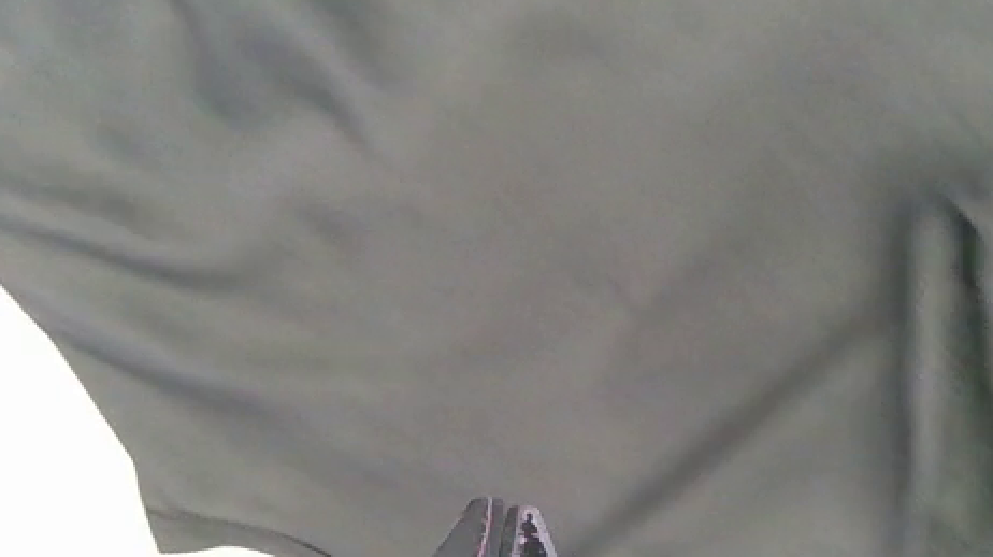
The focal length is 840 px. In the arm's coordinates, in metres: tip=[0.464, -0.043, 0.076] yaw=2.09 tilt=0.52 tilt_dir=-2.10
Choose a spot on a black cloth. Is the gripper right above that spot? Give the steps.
Black cloth: pixel (559, 222)
Going straight down, the gripper lands at: (585, 382)
Gap right in the image ≈ -0.007 m
Gap up in the image ≈ 0.038 m
Image right, in the arm's axes = (cos(yaw), sin(yaw)) = (cos(2.09), sin(2.09)) = (-0.496, 0.868)
Image up, in the arm's axes = (-sin(yaw), cos(yaw)) = (-0.868, -0.496)
Move = gap right · image right + gap up · image up = -0.007 · (-0.496, 0.868) + 0.038 · (-0.868, -0.496) = (-0.030, -0.025) m
New position = tip + move = (0.464, -0.043) + (-0.030, -0.025) = (0.434, -0.068) m
Distance to move = √((-0.030)² + (-0.025)²) = 0.039 m
Lined up (within 0.02 m)? 0.039 ≥ 0.02, so no
